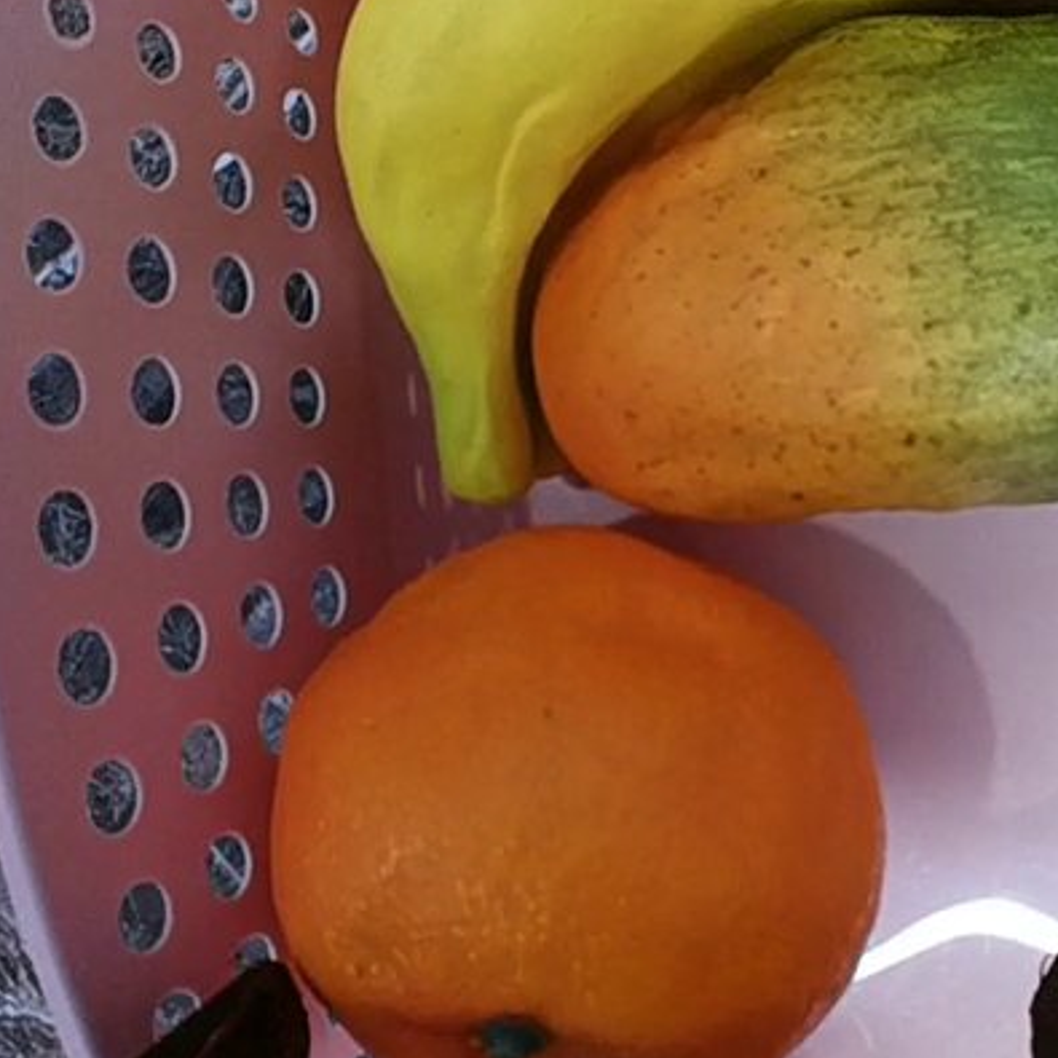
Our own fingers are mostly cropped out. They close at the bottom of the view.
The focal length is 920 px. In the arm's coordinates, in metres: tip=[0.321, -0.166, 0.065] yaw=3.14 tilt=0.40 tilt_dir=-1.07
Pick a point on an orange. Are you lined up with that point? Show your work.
Orange: at (574, 837)
Going straight down, the gripper lands at: (673, 1015)
Gap right in the picture ≈ -0.006 m
Gap up in the picture ≈ 0.027 m
Picture right, in the arm's axes = (cos(yaw), sin(yaw)) = (cos(3.14), sin(3.14)) = (-1.000, 0.002)
Picture up, in the arm's axes = (-sin(yaw), cos(yaw)) = (-0.002, -1.000)
Move = gap right × picture right + gap up × picture up = -0.006 × (-1.000, 0.002) + 0.027 × (-0.002, -1.000) = (0.006, -0.027) m
Goal = tip + move = (0.321, -0.166) + (0.006, -0.027) = (0.327, -0.193) m
Length of the move = √(0.006² + (-0.027)²) = 0.028 m
Lined up (within 0.02 m)? 0.028 ≥ 0.02, so no
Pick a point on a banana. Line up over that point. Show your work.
Banana: at (622, 20)
Going straight down, the gripper lands at: (673, 1015)
Gap right in the picture ≈ 0.000 m
Gap up in the picture ≈ 0.101 m
Picture right, in the arm's axes = (cos(yaw), sin(yaw)) = (cos(3.14), sin(3.14)) = (-1.000, 0.002)
Picture up, in the arm's axes = (-sin(yaw), cos(yaw)) = (-0.002, -1.000)
Move = gap right × picture right + gap up × picture up = 0.000 × (-1.000, 0.002) + 0.101 × (-0.002, -1.000) = (0.000, -0.101) m
Goal = tip + move = (0.321, -0.166) + (0.000, -0.101) = (0.321, -0.267) m
Length of the move = √(0.000² + (-0.101)²) = 0.101 m
Already lined up (within 0.02 m)? 0.101 ≥ 0.02, so no
